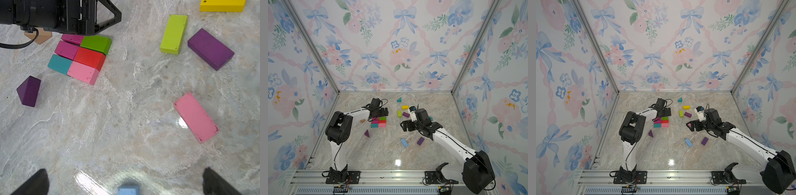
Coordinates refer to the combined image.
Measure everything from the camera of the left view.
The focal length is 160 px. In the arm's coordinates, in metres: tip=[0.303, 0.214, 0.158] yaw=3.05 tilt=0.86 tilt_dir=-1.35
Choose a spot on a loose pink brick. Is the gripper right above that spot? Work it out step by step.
Loose pink brick: pixel (196, 117)
Going straight down, the gripper lands at: (162, 160)
Offset right in the picture: about 0.050 m
Offset up in the picture: about 0.052 m
Picture right, in the arm's axes = (cos(yaw), sin(yaw)) = (cos(3.05), sin(3.05)) = (-0.996, 0.091)
Picture up, in the arm's axes = (-sin(yaw), cos(yaw)) = (-0.091, -0.996)
Move = offset right * picture right + offset up * picture up = 0.050 * (-0.996, 0.091) + 0.052 * (-0.091, -0.996) = (-0.055, -0.047) m
Goal = tip + move = (0.303, 0.214) + (-0.055, -0.047) = (0.248, 0.167) m
Distance to move = sqrt((-0.055)^2 + (-0.047)^2) = 0.072 m
Lined up (within 0.02 m)? 0.072 >= 0.02, so no
